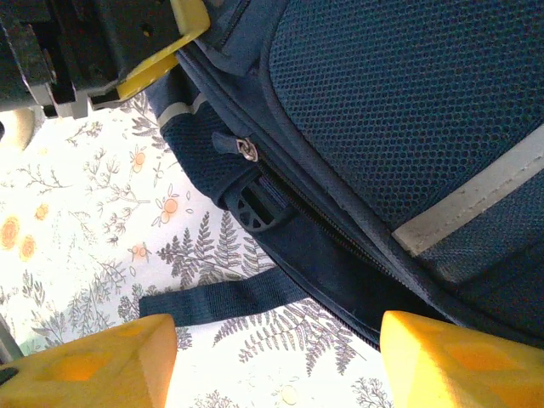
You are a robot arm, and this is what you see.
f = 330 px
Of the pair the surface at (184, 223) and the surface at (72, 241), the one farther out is the surface at (72, 241).
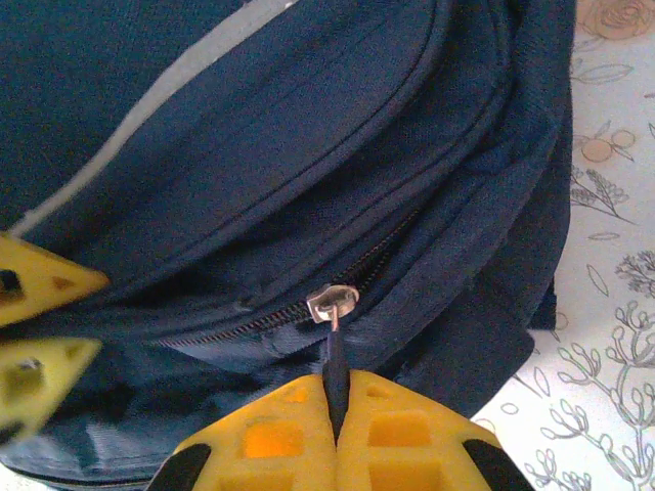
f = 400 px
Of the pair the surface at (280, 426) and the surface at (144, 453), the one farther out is the surface at (144, 453).
